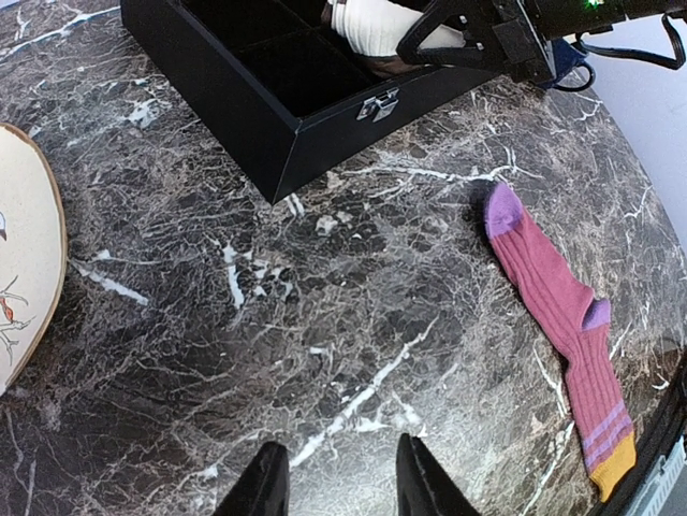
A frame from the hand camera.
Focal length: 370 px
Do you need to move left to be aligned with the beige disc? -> Yes.
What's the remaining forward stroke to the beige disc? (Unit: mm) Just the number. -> 103
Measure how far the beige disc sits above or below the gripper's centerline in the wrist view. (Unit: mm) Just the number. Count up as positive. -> +40
